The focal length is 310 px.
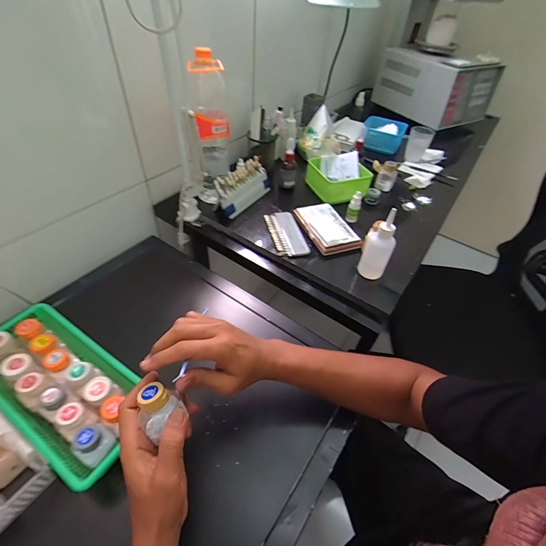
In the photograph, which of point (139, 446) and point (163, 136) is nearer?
point (139, 446)

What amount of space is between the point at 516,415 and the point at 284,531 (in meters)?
0.304

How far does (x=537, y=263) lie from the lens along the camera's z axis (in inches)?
37.71

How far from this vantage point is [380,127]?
1.079 meters

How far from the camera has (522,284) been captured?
1033 millimetres

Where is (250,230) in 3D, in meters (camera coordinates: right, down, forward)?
(-0.051, -0.096, 0.684)

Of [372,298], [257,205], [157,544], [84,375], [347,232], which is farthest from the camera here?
[257,205]

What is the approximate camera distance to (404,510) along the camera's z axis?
50.5 centimetres

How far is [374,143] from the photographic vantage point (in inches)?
39.66

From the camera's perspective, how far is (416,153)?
1002 millimetres

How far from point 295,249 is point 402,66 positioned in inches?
43.90

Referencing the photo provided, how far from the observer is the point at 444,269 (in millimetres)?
1153

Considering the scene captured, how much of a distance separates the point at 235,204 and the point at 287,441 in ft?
1.649

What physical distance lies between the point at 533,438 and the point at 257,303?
448 millimetres

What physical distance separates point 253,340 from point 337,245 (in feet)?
1.035

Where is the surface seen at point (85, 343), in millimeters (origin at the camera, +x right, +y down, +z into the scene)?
(-297, 112, 484)

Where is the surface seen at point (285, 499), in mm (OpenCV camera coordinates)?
(17, 303, 408)

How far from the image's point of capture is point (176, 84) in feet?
1.801

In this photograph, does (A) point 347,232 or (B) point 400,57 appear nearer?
(A) point 347,232

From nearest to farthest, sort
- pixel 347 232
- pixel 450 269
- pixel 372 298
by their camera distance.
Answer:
pixel 372 298 → pixel 347 232 → pixel 450 269

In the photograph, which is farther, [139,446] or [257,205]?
[257,205]

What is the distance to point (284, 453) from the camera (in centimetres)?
44.5

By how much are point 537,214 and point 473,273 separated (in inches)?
10.69
